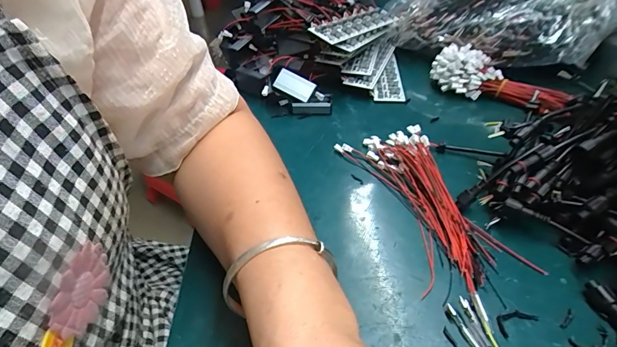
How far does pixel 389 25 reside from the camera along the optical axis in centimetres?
54.2

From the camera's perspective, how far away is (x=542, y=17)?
43.2cm

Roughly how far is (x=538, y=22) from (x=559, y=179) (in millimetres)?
263

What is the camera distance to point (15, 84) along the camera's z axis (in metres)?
0.136

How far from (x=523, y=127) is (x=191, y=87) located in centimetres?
26.3

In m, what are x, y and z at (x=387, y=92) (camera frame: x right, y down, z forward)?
(0.106, -0.108, 0.476)

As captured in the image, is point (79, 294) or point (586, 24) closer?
point (79, 294)

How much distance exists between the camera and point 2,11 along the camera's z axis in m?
0.132

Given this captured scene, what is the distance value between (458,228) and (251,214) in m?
0.170

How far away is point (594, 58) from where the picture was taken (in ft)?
1.428

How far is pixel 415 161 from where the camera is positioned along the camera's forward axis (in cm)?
34.6

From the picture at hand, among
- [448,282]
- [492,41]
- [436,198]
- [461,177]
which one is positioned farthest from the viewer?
[492,41]

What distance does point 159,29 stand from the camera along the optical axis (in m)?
0.215

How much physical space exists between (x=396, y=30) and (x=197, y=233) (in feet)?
1.490

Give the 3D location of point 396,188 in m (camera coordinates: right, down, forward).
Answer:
(0.083, 0.014, 0.335)

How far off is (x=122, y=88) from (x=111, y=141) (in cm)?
3.6

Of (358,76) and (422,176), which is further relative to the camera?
(358,76)

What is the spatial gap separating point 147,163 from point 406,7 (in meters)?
0.509

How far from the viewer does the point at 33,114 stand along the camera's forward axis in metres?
0.143

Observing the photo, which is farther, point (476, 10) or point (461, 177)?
point (476, 10)

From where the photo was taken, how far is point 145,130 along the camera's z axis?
0.230 metres

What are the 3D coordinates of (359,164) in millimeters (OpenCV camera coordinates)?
(52, -9, 366)

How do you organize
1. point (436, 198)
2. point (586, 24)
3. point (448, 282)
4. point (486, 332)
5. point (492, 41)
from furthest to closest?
point (492, 41)
point (586, 24)
point (436, 198)
point (448, 282)
point (486, 332)
